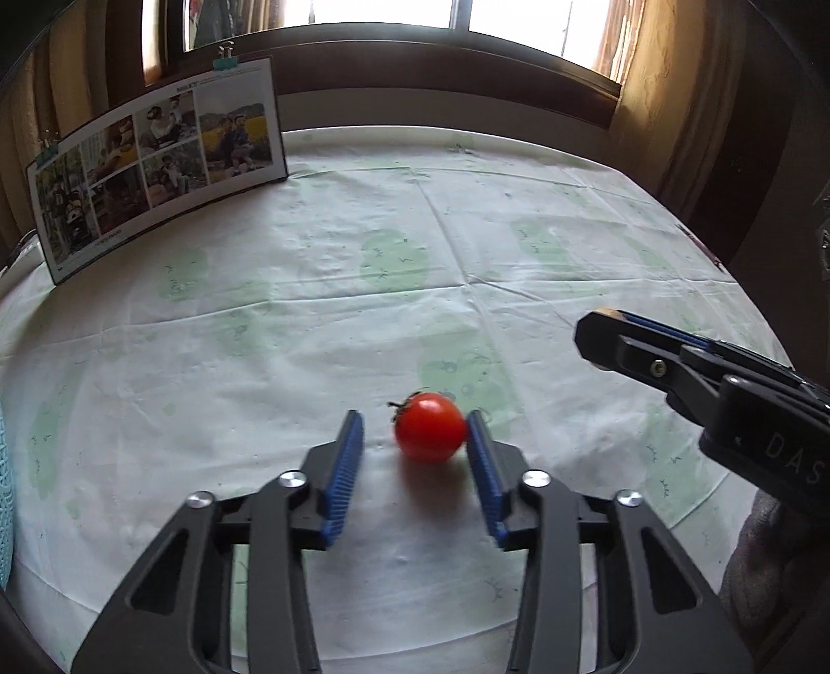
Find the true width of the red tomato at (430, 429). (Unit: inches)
1.0 inches
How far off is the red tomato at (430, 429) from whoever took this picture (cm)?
10.9 centimetres
